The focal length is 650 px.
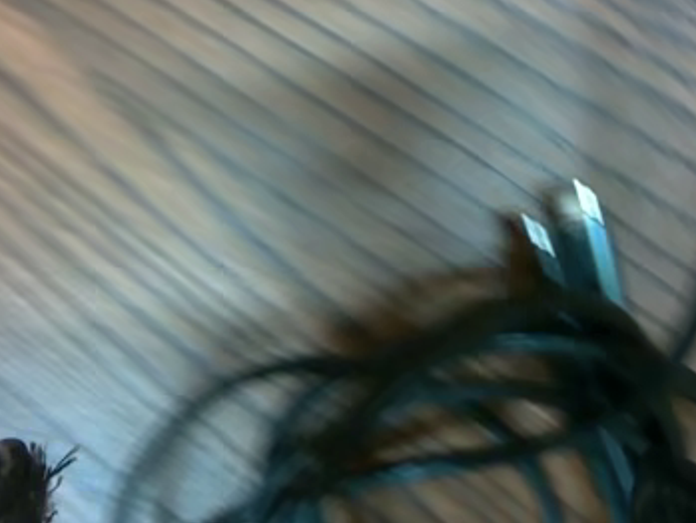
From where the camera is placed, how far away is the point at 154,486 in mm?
159

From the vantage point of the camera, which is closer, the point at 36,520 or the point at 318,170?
the point at 36,520

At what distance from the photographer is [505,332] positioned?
0.478ft

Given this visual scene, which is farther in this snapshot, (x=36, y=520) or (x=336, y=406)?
(x=336, y=406)

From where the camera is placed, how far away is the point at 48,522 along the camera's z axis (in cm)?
16.1

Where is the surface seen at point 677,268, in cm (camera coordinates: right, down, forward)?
(7.5, 0.2, 14.8)

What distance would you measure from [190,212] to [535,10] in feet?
0.296

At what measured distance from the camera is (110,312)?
0.154 m

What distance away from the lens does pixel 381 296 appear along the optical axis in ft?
0.496

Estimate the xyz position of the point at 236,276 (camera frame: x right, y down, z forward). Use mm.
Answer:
(-26, 3, 152)

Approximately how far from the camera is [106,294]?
15.3 cm

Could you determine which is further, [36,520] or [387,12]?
[387,12]

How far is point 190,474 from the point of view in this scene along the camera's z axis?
0.159 metres

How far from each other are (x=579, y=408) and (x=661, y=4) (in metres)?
0.092

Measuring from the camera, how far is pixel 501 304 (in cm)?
14.9

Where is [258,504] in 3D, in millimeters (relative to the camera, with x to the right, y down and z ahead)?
(-22, 59, 159)

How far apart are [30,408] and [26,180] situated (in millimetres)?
55

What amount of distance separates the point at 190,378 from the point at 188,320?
1.4 centimetres

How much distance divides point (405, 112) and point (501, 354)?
59mm

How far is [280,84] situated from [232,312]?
0.054 metres

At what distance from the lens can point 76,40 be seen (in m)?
0.146
